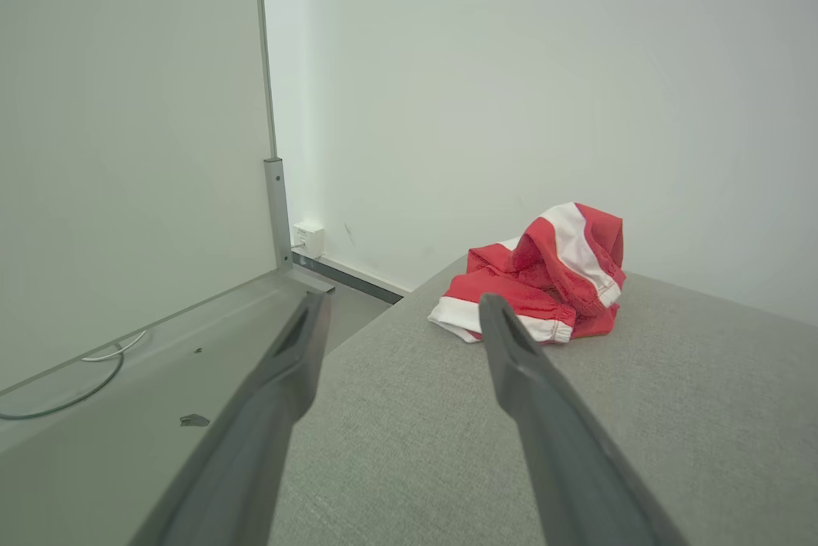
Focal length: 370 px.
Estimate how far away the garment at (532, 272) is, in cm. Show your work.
True size ≈ 15.3 cm
Edge pixels: (466, 272), (624, 273)
Size in pixels = sqrt((624 - 466)^2 + (273 - 272)^2) = 158 px
Depth = focal length * true size / size in pixels = 370 * 15.3 / 158 = 35.8 cm
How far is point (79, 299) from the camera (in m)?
0.694
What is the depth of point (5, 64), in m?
0.515
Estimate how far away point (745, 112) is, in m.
0.516
